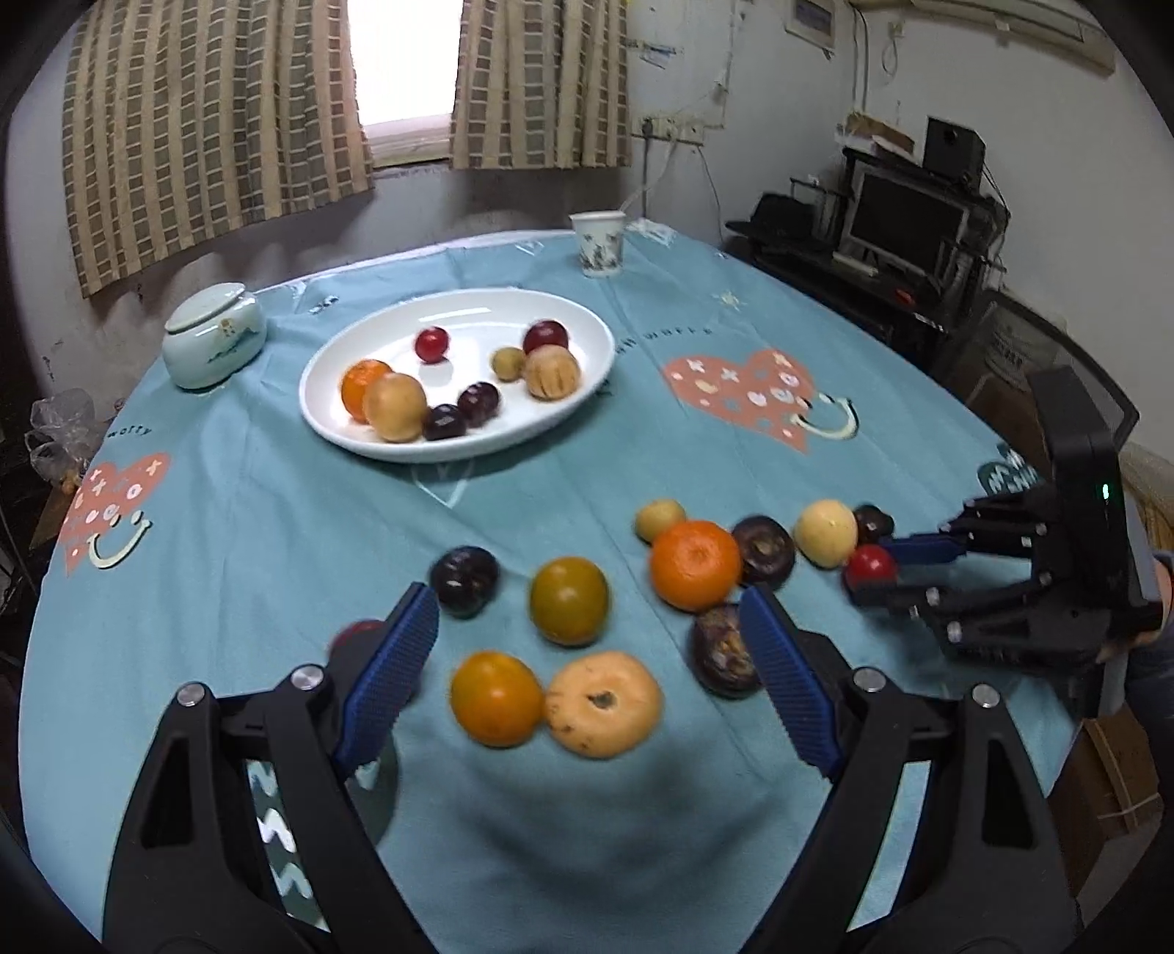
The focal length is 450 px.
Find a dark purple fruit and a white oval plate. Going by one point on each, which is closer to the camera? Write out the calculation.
Dark purple fruit: at (462, 577), depth ≈ 19.7 cm
White oval plate: at (483, 319), depth ≈ 42.0 cm
Comparison: 19.7 < 42.0
Closer: dark purple fruit
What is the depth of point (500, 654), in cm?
16.6
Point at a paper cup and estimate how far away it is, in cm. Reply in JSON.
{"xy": [596, 230], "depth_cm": 51.5}
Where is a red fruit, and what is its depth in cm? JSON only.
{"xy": [870, 564], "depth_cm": 20.3}
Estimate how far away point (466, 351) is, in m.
0.383
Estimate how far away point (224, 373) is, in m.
0.354
